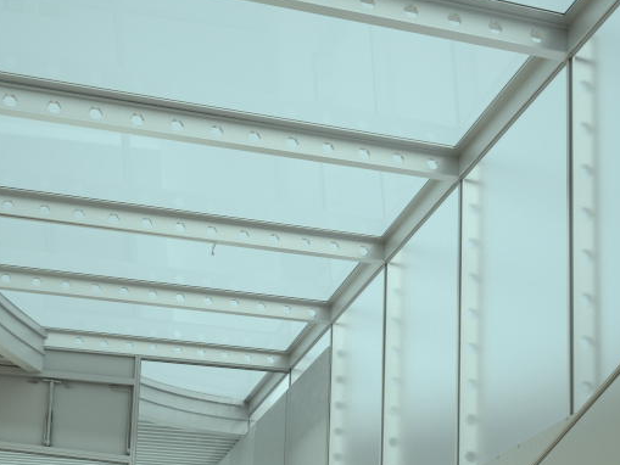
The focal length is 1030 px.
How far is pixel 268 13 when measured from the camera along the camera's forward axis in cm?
770

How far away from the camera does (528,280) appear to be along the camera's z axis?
7609mm

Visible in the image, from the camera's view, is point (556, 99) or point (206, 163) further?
point (206, 163)

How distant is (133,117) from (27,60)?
944mm

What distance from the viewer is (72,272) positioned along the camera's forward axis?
37.3 ft

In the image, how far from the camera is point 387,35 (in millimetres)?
7923

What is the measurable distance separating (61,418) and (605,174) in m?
7.81

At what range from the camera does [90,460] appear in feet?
40.5

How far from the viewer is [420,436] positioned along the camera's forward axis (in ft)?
29.3

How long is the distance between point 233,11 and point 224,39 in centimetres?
30

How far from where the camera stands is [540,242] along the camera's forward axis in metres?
7.56

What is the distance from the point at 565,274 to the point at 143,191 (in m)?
4.21

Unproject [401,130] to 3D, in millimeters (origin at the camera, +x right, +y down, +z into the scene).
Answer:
(731, -752, 8994)

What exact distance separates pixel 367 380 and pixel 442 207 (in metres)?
2.04

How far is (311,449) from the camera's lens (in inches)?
472

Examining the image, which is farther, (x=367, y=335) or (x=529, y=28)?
(x=367, y=335)

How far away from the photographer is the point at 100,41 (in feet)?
26.1

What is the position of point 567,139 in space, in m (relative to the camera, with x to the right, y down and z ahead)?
(1.72, -0.58, 7.50)

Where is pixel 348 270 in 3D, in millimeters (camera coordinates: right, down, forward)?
(409, 392, 11416)

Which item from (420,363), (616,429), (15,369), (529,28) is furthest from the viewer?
(15,369)

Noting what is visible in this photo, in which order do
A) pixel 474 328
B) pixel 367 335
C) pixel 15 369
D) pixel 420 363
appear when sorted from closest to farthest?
pixel 474 328, pixel 420 363, pixel 367 335, pixel 15 369

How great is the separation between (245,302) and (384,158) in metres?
3.42

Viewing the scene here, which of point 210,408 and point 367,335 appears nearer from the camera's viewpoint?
point 367,335
